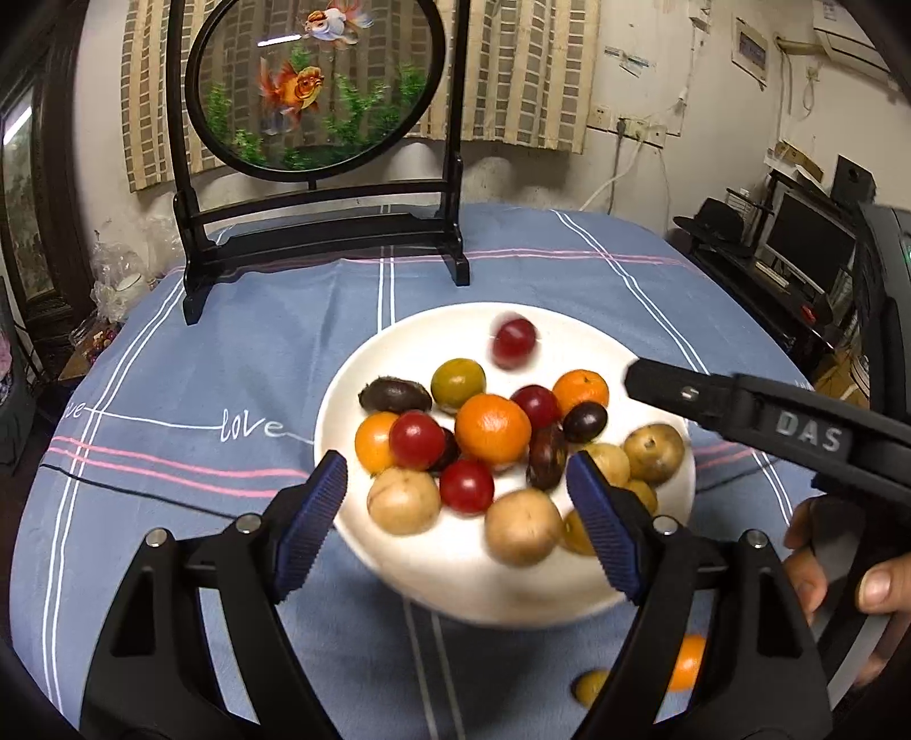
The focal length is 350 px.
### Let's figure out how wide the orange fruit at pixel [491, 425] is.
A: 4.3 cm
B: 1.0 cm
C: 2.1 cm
A

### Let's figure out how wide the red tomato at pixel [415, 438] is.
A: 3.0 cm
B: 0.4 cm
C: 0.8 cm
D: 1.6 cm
A

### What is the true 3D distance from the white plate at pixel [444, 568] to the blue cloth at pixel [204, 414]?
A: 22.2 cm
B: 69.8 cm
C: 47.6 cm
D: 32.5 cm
A

